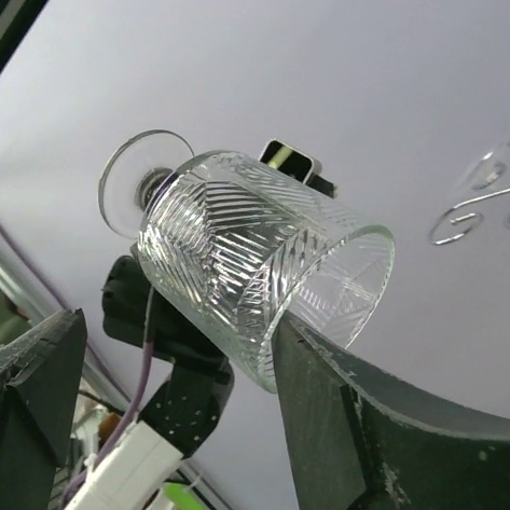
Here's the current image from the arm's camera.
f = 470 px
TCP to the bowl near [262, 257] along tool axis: 0.9 cm
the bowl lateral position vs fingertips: Right 2.7 cm
